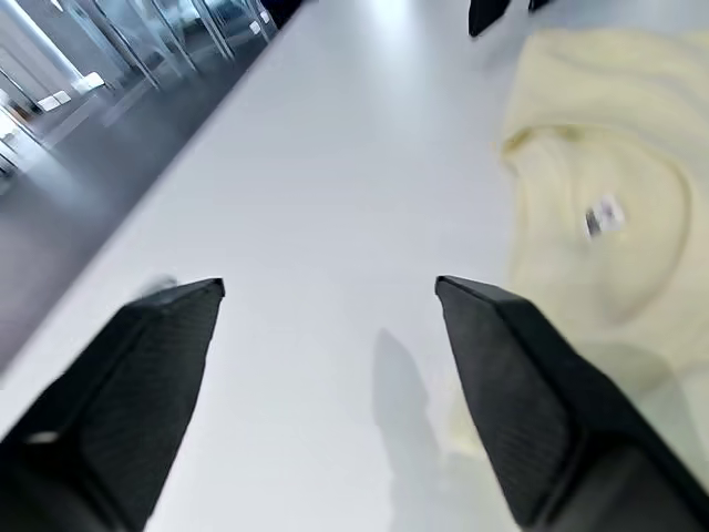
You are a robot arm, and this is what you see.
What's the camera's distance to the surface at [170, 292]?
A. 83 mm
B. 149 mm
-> A
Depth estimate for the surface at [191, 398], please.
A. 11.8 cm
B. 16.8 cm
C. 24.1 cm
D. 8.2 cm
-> D
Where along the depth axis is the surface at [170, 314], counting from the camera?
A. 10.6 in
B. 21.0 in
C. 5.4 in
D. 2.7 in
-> D
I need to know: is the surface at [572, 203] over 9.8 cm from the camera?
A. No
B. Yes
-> B
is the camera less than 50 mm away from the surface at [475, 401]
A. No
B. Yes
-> A
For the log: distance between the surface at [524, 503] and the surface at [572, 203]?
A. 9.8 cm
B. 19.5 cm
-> B
